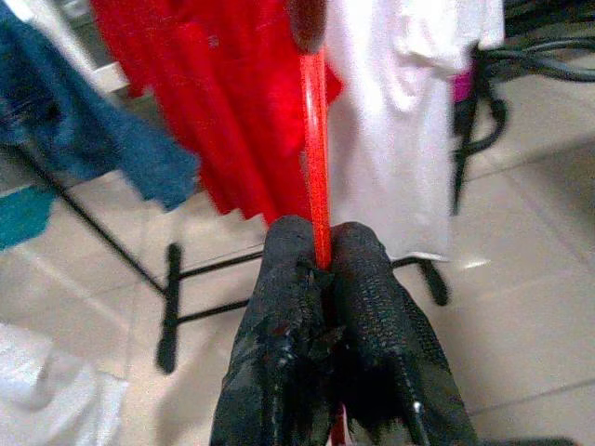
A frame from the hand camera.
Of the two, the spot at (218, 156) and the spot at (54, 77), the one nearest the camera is the spot at (54, 77).
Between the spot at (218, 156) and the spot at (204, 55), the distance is 0.172 m.
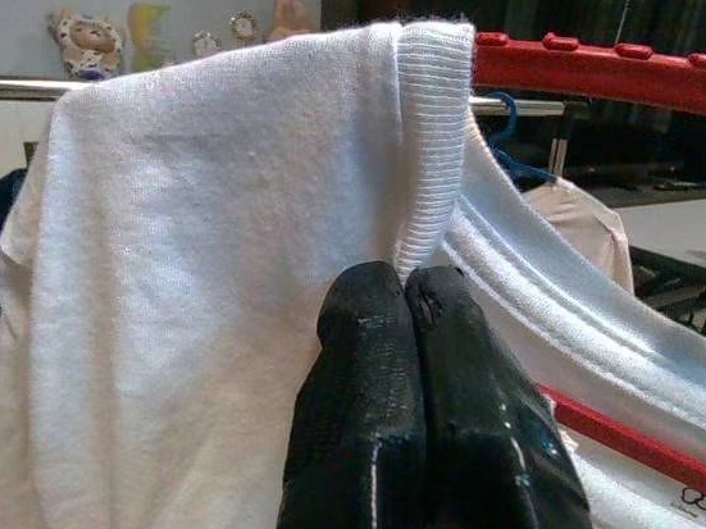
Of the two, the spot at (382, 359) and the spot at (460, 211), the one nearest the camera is the spot at (382, 359).
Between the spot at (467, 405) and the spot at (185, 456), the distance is 0.092 m.
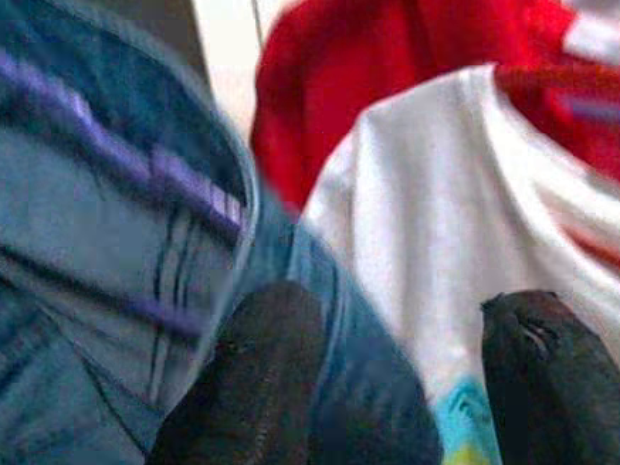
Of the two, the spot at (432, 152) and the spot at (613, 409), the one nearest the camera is the spot at (613, 409).
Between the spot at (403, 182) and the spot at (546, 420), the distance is 0.226 m.
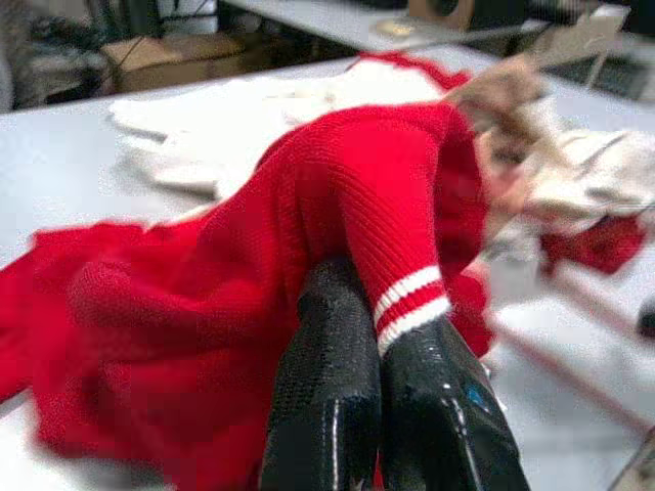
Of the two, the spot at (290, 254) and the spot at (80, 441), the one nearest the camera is the spot at (290, 254).
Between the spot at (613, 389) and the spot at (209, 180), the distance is 0.367 m.
